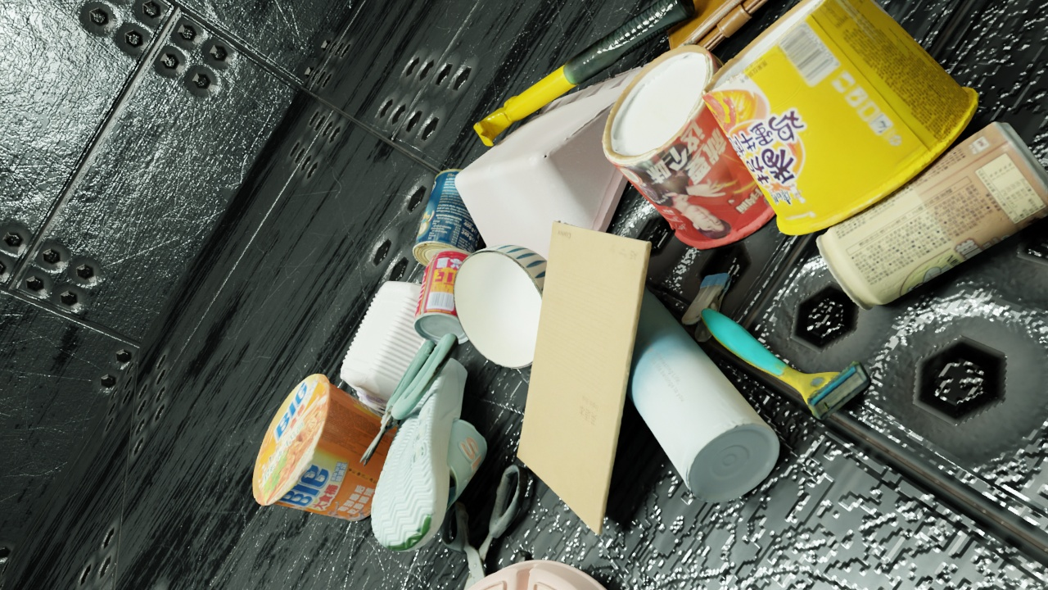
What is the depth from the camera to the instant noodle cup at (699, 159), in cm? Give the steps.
Edge pixels: (649, 63), (717, 247)
Actual span across the view ≈ 15.6 cm
Apparent span = √((717 - 649)² + (247 - 63)²) = 196 px
Focal length ≈ 750 px
Distance = focal length · actual span / apparent span = 750 · 15.6 / 196 = 59.7 cm
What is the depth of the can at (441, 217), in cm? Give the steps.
Edge pixels: (458, 169), (422, 265)
Actual span across the view ≈ 12.5 cm
Apparent span = √((458 - 422)² + (265 - 169)²) = 103 px
Distance = focal length · actual span / apparent span = 750 · 12.5 / 103 = 91.0 cm
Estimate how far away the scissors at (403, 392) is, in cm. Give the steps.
Edge pixels: (444, 335), (366, 464)
Actual span across the view ≈ 15.9 cm
Apparent span = √((444 - 366)² + (464 - 335)²) = 151 px
Distance = focal length · actual span / apparent span = 750 · 15.9 / 151 = 79.0 cm
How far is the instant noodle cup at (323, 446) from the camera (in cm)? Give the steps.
Edge pixels: (323, 374), (282, 506)
Actual span across the view ≈ 15.4 cm
Apparent span = √((323 - 282)² + (506 - 374)²) = 138 px
Distance = focal length · actual span / apparent span = 750 · 15.4 / 138 = 83.7 cm
